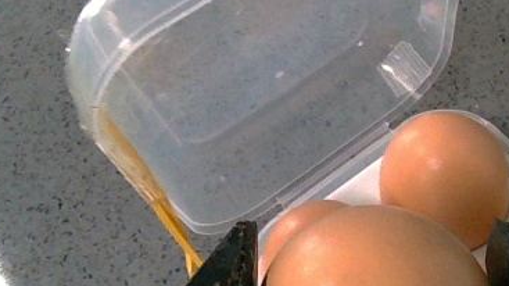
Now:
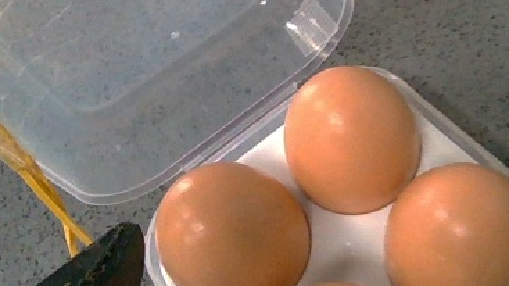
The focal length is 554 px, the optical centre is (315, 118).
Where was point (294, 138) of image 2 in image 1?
[392, 179]
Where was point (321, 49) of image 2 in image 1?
[413, 90]
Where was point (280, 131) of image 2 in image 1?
[374, 170]
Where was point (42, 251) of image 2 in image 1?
[131, 273]
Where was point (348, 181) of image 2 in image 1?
[446, 223]
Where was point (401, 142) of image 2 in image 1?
[497, 187]
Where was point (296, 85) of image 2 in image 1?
[388, 125]
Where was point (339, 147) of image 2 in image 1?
[438, 191]
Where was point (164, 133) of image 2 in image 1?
[260, 167]
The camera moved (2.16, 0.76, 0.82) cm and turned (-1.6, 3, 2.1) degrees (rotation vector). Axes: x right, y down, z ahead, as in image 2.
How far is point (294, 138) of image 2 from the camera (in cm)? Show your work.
In image 1: (392, 179)
Lens distortion: small
With the camera's turn undone = (392, 179) rotated by (1.6, -3, -2.1) degrees = (364, 161)
Parallax in x = 364 - 294 = 70 px
Pixels from centre = 364 - 315 = 49 px
Depth = (focal length * move right - pixels from centre * move ahead) / parallax = (554 * 2.16 - 49 * 0.82) / 70 = (1196.64 - 40.18) / 70 = 1156.46 / 70 = 16.5 cm
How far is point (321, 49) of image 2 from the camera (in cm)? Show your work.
In image 1: (413, 90)
Lens distortion: small
With the camera's turn undone = (413, 90) rotated by (1.6, -3, -2.1) degrees = (382, 72)
Parallax in x = 382 - 321 = 61 px
Pixels from centre = 382 - 315 = 67 px
Depth = (focal length * move right - pixels from centre * move ahead) / parallax = (554 * 2.16 - 67 * 0.82) / 61 = (1196.64 - 54.94) / 61 = 1141.7 / 61 = 18.7 cm
